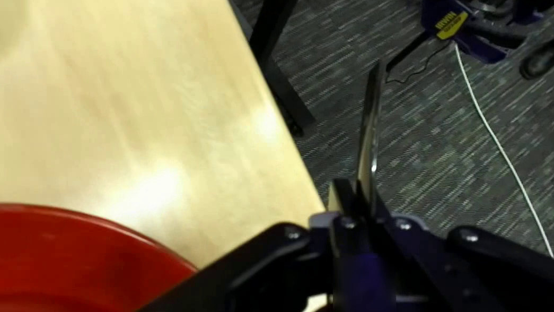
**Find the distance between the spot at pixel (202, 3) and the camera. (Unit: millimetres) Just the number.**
243

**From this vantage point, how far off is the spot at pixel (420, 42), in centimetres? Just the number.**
58.7

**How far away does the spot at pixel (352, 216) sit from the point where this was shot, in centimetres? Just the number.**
13.3

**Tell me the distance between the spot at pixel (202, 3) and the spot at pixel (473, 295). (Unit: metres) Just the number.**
0.220

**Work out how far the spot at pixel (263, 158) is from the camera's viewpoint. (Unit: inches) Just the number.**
9.1

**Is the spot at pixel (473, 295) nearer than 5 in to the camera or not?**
yes

